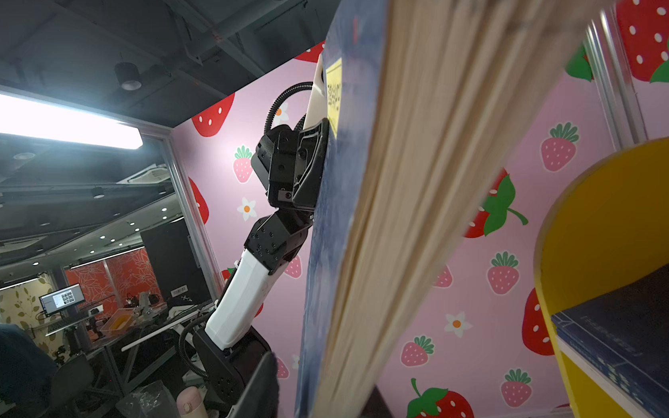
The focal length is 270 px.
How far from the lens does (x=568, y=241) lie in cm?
25.0

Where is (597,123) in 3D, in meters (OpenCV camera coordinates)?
(0.544, -0.166, 0.615)

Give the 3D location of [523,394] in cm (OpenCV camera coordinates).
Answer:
(45.3, 42.1, 68.4)

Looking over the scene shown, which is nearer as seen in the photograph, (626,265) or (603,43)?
(626,265)

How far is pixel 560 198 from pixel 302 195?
0.227 metres

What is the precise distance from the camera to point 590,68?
0.609m

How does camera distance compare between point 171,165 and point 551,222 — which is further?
point 171,165

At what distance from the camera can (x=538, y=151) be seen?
25.00 inches

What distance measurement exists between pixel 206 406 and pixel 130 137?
0.815m

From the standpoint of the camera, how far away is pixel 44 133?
0.456m

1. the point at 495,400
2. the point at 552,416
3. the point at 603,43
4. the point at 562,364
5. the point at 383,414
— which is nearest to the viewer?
the point at 383,414

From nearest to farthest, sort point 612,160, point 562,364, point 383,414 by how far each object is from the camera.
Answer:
point 383,414
point 612,160
point 562,364

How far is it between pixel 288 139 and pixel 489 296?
2.103 ft

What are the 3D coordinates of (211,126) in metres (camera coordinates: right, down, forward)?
(-0.356, -0.221, 0.744)

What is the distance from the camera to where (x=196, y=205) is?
780 millimetres

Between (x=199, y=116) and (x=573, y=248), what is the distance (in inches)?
32.53

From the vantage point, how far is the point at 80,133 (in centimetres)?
51.4

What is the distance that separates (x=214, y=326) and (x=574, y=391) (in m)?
0.435

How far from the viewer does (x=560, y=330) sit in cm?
24.9

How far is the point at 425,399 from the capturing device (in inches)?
28.45

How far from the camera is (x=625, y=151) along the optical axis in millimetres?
240

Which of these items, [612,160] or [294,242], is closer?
[612,160]
